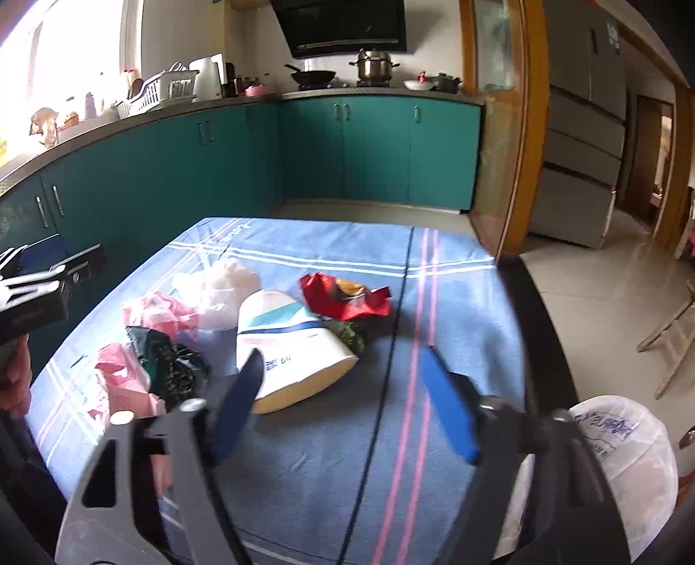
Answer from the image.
The surface at (491, 416) is at a depth of 6.3 cm.
From where the picture was taken, the surface at (308, 196) is about 178.5 cm away.
The distance from the camera to the surface at (495, 425) comes out to 5.9 cm.
